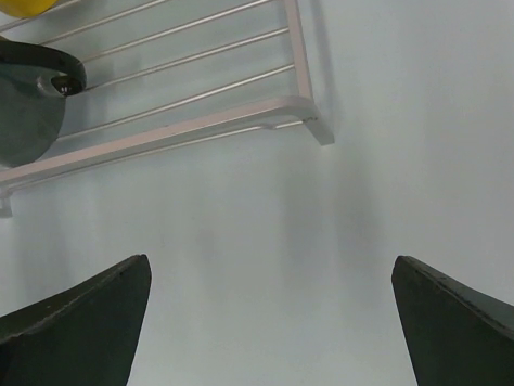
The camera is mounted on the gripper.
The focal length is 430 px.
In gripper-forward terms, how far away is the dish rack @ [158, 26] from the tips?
About 25.2 centimetres.
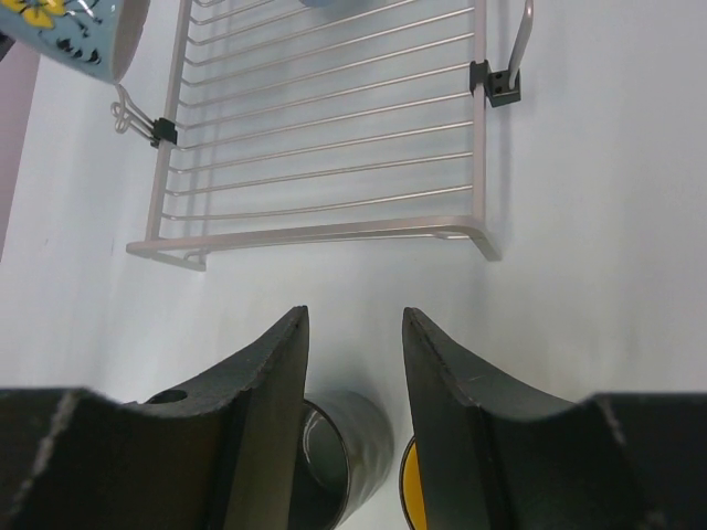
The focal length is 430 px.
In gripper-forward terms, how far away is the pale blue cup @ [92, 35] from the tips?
About 13.0 centimetres.
